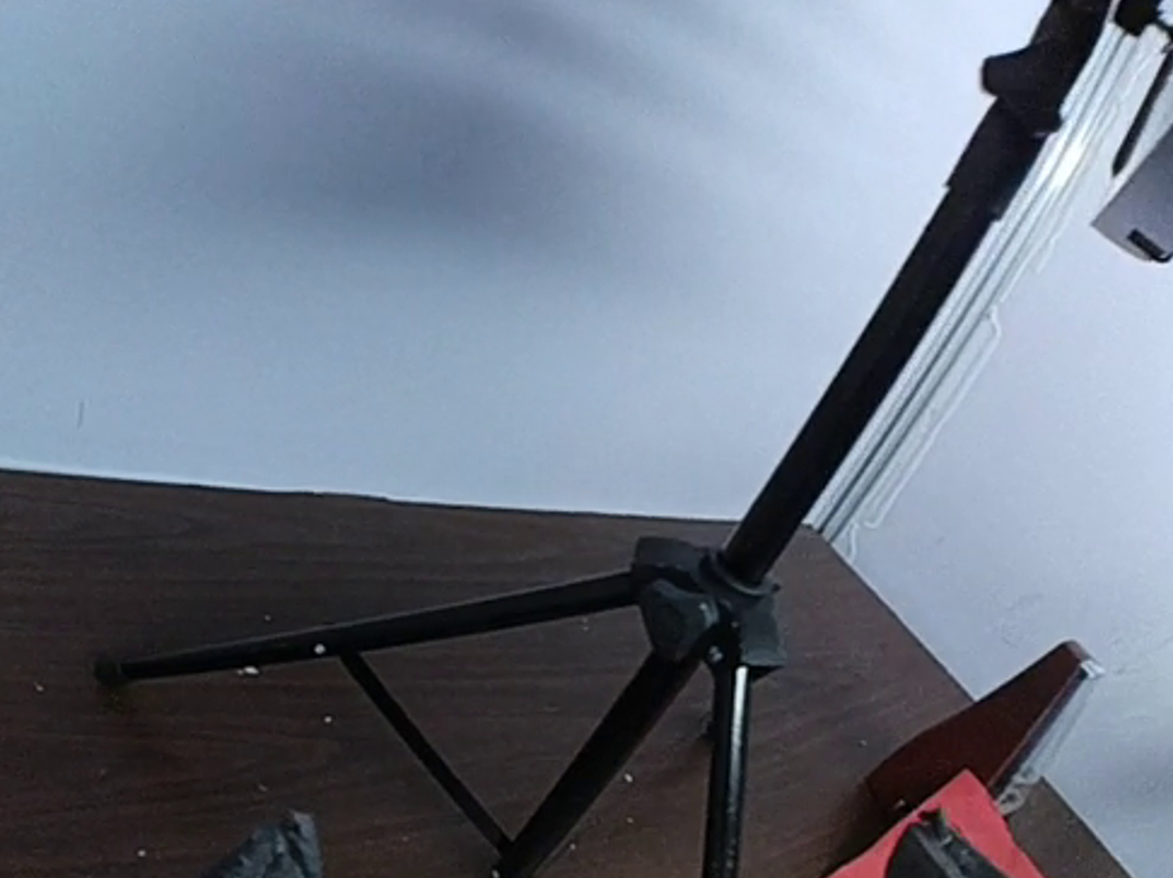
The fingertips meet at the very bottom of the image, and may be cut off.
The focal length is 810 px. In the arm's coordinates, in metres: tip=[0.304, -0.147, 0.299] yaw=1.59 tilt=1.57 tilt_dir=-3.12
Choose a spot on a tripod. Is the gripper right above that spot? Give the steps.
Tripod: pixel (705, 599)
Going straight down, the gripper lands: below the picture
Gap right in the picture ≈ 0.058 m
Gap up in the picture ≈ 0.158 m
Picture right, in the arm's axes = (cos(yaw), sin(yaw)) = (cos(1.59), sin(1.59)) = (-0.019, 1.000)
Picture up, in the arm's axes = (-sin(yaw), cos(yaw)) = (-1.000, -0.019)
Move = gap right × picture right + gap up × picture up = 0.058 × (-0.019, 1.000) + 0.158 × (-1.000, -0.019) = (-0.159, 0.055) m
Goal = tip + move = (0.304, -0.147) + (-0.159, 0.055) = (0.145, -0.092) m
Length of the move = √((-0.159)² + 0.055²) = 0.168 m
Lined up (within 0.02 m)? 0.168 ≥ 0.02, so no
